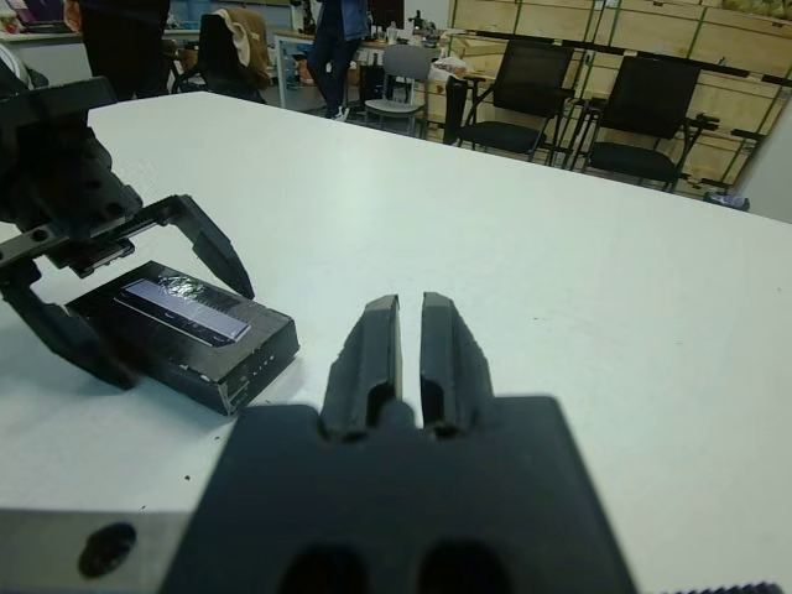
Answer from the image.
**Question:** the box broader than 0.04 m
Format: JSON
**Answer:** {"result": true}

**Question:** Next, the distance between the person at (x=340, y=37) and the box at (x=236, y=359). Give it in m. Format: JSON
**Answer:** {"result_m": 3.83}

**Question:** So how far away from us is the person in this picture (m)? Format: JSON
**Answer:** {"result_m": 3.11}

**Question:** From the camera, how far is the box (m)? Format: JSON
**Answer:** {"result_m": 0.18}

